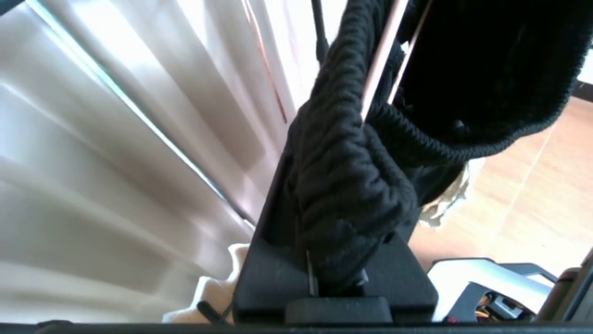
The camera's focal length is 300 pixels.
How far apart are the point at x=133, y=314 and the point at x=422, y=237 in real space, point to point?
about 1151 mm
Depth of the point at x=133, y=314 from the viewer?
about 1103 mm
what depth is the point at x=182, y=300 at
about 1230 mm
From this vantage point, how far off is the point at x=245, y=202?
about 1130 mm
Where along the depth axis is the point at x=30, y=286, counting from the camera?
about 692 mm
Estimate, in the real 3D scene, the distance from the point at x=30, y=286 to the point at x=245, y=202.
about 626 mm
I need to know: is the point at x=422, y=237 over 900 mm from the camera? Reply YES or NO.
YES
